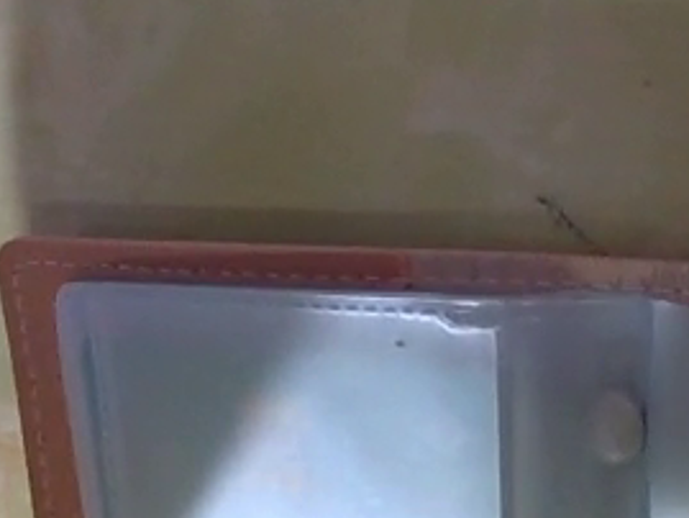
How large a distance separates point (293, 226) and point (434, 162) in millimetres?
19

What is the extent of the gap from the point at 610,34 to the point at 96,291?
0.206 feet

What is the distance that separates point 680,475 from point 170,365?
0.056 metres

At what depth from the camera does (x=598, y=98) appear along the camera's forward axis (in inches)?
3.58

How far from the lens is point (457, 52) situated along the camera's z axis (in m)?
0.099

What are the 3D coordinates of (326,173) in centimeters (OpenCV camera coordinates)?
(-0.2, -0.9, 11.0)

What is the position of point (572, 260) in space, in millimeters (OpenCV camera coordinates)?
(22, 0, 94)

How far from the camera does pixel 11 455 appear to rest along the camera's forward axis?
0.485ft

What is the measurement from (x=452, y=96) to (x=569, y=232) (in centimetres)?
1.8

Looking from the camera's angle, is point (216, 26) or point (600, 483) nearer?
point (600, 483)

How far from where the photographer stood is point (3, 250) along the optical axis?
0.141 m

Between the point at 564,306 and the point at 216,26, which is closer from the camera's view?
the point at 564,306

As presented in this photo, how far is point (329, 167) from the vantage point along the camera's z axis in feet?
0.359

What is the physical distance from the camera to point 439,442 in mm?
92

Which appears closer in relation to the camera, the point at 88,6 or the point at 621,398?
the point at 621,398

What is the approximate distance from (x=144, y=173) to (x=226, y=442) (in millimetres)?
35

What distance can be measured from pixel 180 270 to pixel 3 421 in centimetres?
4.5

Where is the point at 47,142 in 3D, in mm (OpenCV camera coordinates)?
(-36, -14, 134)

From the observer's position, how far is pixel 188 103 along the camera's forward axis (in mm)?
119

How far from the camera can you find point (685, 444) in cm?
8.4

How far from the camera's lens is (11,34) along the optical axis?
13.5 cm
